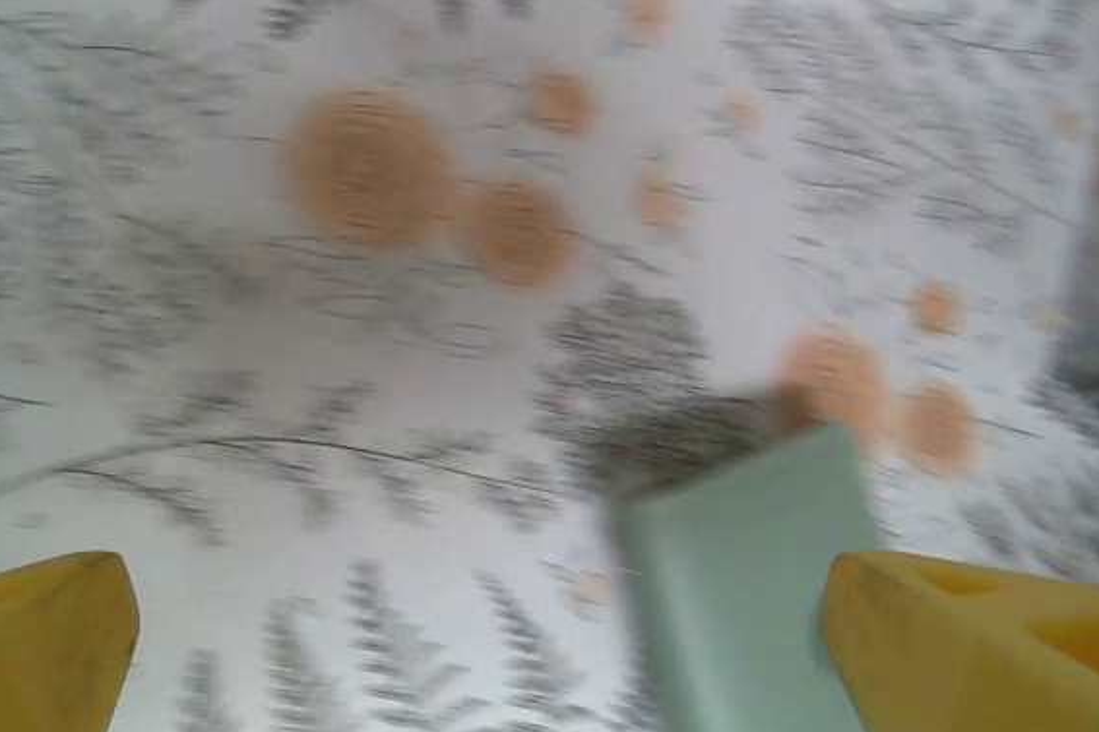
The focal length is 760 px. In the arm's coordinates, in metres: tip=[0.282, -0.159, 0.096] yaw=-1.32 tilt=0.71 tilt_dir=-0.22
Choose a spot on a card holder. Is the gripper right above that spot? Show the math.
Card holder: pixel (749, 614)
Spot straight below the gripper: (371, 517)
Offset right in the picture ~ 0.084 m
Offset up in the picture ~ -0.024 m
Picture right, in the arm's axes = (cos(yaw), sin(yaw)) = (cos(-1.32), sin(-1.32)) = (0.248, -0.969)
Picture up, in the arm's axes = (-sin(yaw), cos(yaw)) = (0.969, 0.248)
Move = offset right * picture right + offset up * picture up = 0.084 * (0.248, -0.969) + (-0.024) * (0.969, 0.248) = (-0.002, -0.087) m
Goal = tip + move = (0.282, -0.159) + (-0.002, -0.087) = (0.280, -0.246) m
Distance to move = sqrt((-0.002)**2 + (-0.087)**2) = 0.087 m
Lined up (within 0.02 m)? 0.087 >= 0.02, so no
